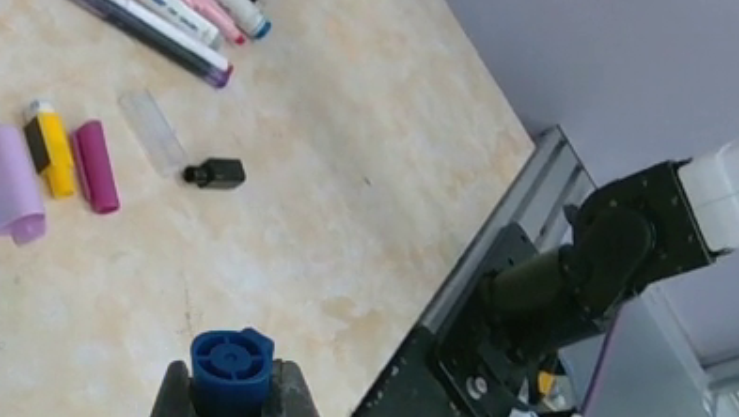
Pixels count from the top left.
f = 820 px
Q1. How much depth separates the spot at pixel (343, 8) from the spot at pixel (638, 76)? A rough figure will do. Reply in plain English.
A1. The distance from the camera to the spot at pixel (638, 76) minus the distance to the spot at pixel (343, 8) comes out to 18 cm.

Q2. Can you tell me which is farther away, the spot at pixel (546, 318) or the spot at pixel (525, 211)? Reply in plain English.
A2. Between the spot at pixel (546, 318) and the spot at pixel (525, 211), the greater distance from the camera belongs to the spot at pixel (525, 211).

Q3. Range to the spot at pixel (736, 222)? A rough figure will do. Reply in plain English.
A3. In this image, the depth of the spot at pixel (736, 222) is roughly 47 cm.

